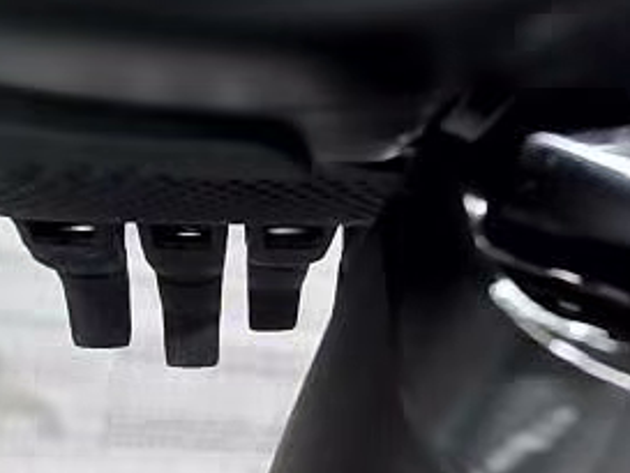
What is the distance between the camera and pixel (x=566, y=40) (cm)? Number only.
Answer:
5.8
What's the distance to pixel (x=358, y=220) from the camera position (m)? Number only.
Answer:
0.088
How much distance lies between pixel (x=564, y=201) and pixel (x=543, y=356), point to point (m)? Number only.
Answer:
0.015
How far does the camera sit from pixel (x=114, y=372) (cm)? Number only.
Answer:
60.1
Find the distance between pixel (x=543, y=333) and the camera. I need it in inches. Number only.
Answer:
2.6
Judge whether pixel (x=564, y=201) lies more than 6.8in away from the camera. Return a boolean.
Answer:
False
